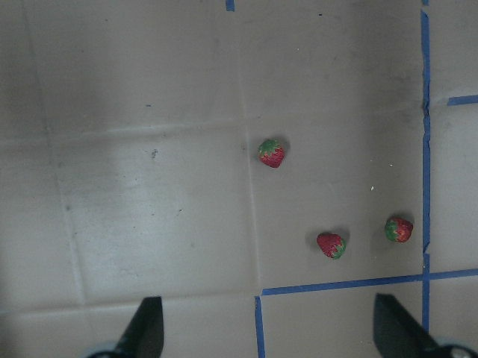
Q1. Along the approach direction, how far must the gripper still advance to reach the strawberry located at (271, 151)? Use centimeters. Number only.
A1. 27.7

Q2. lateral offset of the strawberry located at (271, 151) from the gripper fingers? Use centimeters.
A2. right: 2.4

